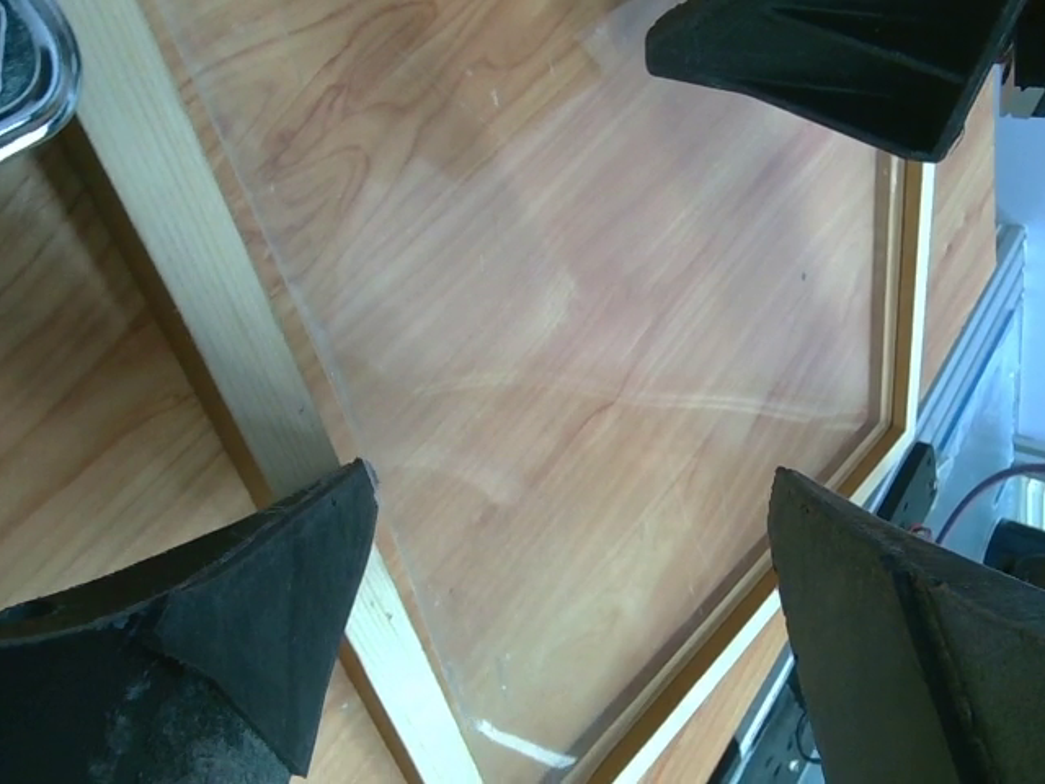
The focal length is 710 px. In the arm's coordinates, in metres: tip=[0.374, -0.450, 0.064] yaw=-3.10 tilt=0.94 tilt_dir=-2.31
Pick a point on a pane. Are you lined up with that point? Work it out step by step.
Pane: pixel (570, 236)
Spot straight below the gripper: (426, 422)
Gap right in the image ≈ 0.051 m
Gap up in the image ≈ 0.046 m
Image right, in the arm's axes = (cos(yaw), sin(yaw)) = (cos(-3.10), sin(-3.10)) = (-0.999, -0.042)
Image up, in the arm's axes = (-sin(yaw), cos(yaw)) = (0.042, -0.999)
Move = gap right * image right + gap up * image up = 0.051 * (-0.999, -0.042) + 0.046 * (0.042, -0.999) = (-0.049, -0.048) m
Target = tip + move = (0.374, -0.450) + (-0.049, -0.048) = (0.325, -0.498) m
Distance to move = sqrt((-0.049)^2 + (-0.048)^2) = 0.069 m
Lined up (within 0.02 m)? 0.069 >= 0.02, so no
